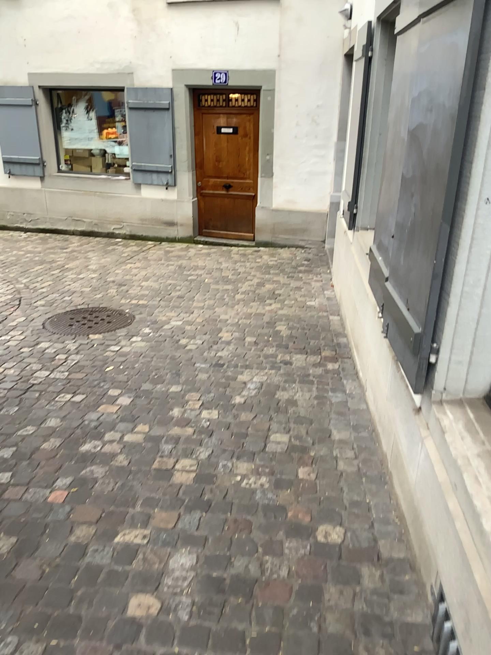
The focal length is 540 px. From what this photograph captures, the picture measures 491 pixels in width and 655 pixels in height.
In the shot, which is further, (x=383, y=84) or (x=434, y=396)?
(x=383, y=84)

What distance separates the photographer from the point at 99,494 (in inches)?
89.6

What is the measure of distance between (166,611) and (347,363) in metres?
2.20

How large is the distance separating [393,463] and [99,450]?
136 cm

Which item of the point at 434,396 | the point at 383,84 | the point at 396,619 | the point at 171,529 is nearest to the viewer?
the point at 396,619

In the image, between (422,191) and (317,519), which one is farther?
(317,519)

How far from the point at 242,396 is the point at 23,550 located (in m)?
1.48

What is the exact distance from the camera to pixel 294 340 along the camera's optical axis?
157 inches

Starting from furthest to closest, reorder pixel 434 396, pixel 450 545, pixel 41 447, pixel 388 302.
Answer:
pixel 41 447, pixel 388 302, pixel 434 396, pixel 450 545

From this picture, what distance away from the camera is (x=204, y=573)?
1.83 meters

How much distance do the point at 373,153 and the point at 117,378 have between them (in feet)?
8.08

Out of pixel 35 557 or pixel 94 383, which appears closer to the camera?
pixel 35 557

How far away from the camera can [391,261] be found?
7.25 ft

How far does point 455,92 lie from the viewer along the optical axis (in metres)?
1.58

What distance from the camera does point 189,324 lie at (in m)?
4.38

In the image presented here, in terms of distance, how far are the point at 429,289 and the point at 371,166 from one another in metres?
2.52

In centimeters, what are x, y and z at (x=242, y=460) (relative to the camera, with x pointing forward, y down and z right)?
(250, 64, -1)

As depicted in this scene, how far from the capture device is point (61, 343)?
13.2 feet

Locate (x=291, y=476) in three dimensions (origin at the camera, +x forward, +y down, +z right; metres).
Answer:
(2.37, 0.68, 0.21)

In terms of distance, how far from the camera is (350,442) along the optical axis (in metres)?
2.64

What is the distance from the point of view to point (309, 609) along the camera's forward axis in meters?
1.68

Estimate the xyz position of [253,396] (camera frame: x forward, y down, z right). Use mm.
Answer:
(3160, 443, 51)

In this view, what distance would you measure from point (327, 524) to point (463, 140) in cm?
142
